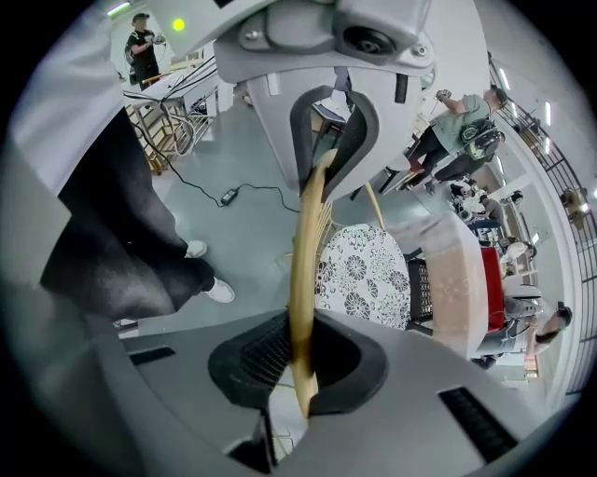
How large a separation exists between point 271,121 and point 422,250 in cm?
80.6

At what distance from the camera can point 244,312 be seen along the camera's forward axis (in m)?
0.679

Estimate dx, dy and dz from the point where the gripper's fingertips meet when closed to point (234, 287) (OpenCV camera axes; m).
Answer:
(-0.359, 0.214, 0.600)

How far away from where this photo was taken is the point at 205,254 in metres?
0.713

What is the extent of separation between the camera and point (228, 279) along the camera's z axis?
707 mm

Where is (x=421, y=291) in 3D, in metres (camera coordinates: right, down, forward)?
(0.718, 0.314, 0.663)

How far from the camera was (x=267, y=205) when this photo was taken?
92.4 centimetres

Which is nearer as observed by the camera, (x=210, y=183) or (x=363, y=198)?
(x=210, y=183)

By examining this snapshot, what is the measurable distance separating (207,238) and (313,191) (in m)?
0.850

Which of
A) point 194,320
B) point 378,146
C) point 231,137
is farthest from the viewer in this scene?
point 231,137

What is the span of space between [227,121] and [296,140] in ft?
5.694

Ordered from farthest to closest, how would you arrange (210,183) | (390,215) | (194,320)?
(390,215)
(210,183)
(194,320)

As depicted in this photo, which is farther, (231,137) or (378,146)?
(231,137)

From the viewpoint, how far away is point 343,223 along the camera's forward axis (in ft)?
3.536

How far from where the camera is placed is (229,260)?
746 millimetres

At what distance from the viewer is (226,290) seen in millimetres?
644

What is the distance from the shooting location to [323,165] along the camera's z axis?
4.66 inches

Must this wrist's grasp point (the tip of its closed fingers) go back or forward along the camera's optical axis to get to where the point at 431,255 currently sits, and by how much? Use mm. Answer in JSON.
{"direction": "forward", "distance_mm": 398}

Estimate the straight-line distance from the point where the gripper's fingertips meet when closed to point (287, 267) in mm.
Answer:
739

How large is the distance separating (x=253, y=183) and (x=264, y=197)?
154 mm

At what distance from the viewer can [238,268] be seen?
0.745 meters

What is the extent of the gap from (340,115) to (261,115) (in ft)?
4.012

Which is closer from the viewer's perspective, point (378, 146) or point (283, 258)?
point (378, 146)

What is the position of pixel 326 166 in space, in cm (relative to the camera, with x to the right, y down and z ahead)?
(2.2, -6.6, 11.9)

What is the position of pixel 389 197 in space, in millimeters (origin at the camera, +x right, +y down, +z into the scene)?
(1033, -493, 1460)

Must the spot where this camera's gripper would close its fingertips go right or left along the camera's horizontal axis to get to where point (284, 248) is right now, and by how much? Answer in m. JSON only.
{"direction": "left", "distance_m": 0.095}

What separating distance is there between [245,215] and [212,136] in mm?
948
